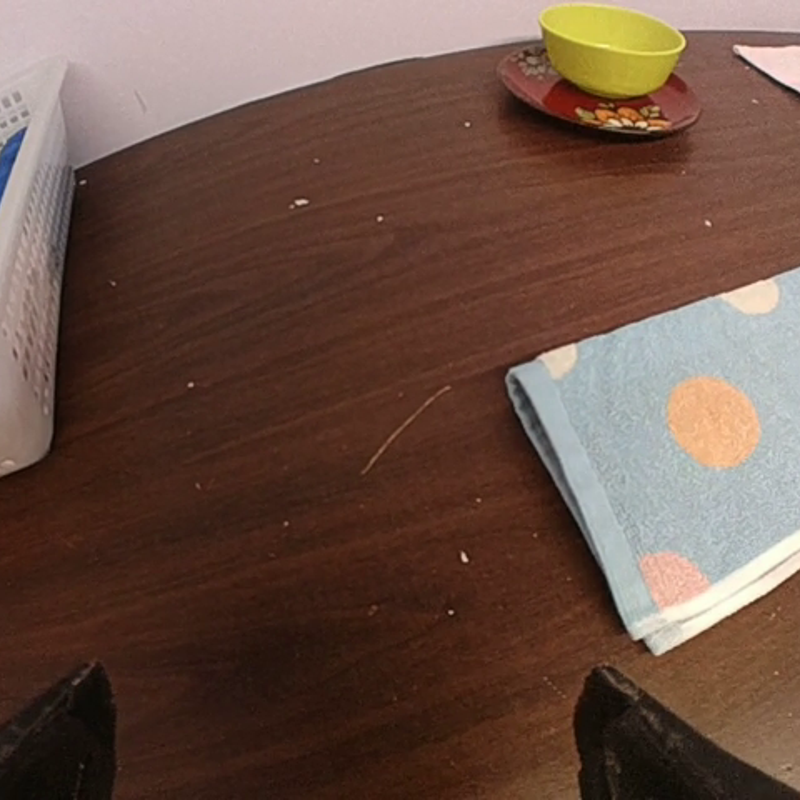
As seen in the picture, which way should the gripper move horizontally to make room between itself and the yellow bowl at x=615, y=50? Left
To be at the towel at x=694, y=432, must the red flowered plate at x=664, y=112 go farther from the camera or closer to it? Closer
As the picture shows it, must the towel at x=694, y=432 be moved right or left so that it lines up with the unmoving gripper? Left
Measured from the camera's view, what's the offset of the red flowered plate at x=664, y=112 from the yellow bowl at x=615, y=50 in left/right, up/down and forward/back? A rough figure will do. Right 0.06 meters, down 0.02 meters and forward 0.04 meters
